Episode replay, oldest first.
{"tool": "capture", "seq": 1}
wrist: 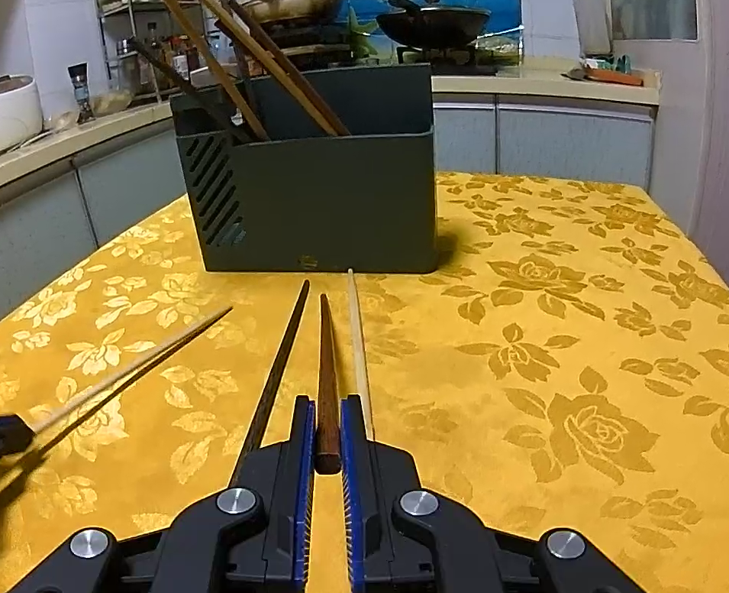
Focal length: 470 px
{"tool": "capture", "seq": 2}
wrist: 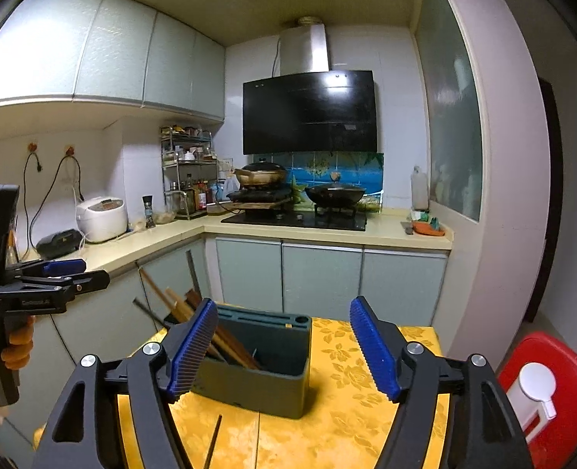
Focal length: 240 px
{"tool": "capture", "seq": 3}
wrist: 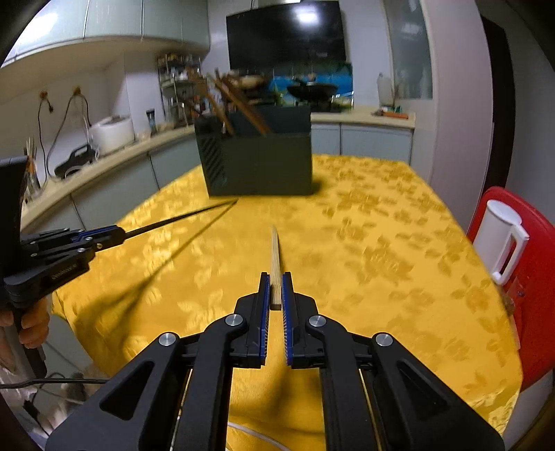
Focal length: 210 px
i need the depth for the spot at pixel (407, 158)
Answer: Approx. 0.911 m
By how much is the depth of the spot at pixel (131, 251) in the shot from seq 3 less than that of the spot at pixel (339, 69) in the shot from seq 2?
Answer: 0.969 m
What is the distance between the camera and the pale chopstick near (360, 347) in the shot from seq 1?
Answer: Approx. 0.299 m
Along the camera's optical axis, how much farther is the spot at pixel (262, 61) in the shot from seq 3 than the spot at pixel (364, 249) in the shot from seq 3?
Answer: Approx. 0.929 m
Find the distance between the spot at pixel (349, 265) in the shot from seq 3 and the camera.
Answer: Approx. 0.227 m
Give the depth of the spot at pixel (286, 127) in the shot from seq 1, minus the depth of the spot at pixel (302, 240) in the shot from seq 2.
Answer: -0.666 m
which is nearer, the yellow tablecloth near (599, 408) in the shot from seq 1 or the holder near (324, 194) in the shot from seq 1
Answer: The yellow tablecloth
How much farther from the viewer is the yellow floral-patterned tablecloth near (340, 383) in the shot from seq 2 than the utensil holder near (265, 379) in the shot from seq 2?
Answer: Approx. 0.092 m
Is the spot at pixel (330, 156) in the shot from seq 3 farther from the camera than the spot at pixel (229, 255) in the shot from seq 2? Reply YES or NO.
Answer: NO
